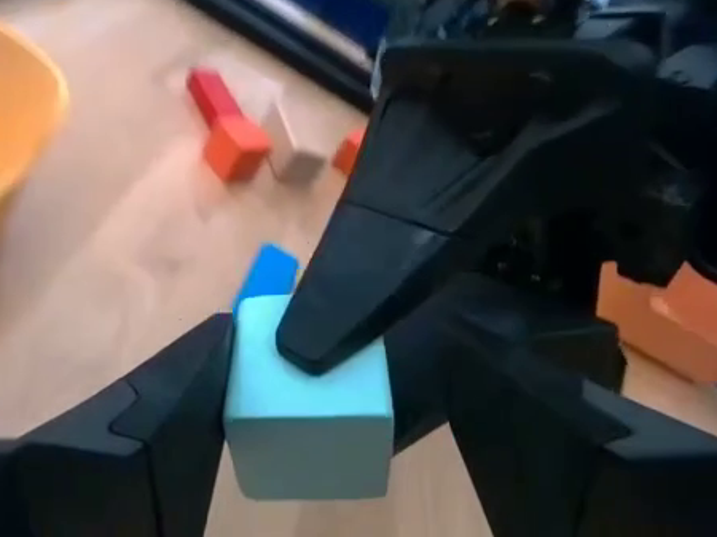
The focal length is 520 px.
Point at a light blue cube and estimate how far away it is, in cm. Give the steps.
Pixel: (306, 423)
Endpoints: (227, 398), (389, 398)
Span in pixels = 389 − 227 = 162 px
Real span ≈ 2.9 cm
Depth = focal length × real span ÷ span in pixels = 520 × 2.9 ÷ 162 = 9.3 cm
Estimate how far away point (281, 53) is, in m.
0.53
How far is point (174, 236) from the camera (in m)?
0.30
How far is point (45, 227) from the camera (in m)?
0.26
